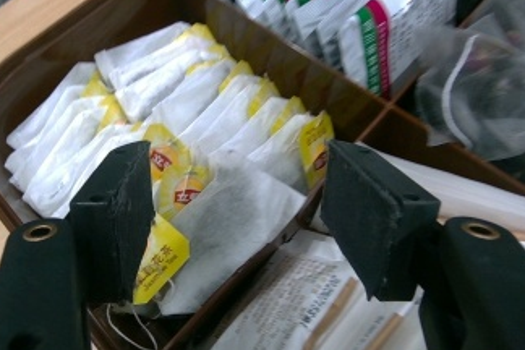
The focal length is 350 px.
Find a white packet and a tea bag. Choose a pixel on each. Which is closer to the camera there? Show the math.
White packet: pixel (23, 133), depth ≈ 15.3 cm
Tea bag: pixel (115, 57), depth ≈ 17.4 cm
Compare the depths: 15.3 < 17.4
Closer to the camera: white packet
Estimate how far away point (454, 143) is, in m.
0.120
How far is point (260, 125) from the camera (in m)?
0.156
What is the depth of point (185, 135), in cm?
15.4
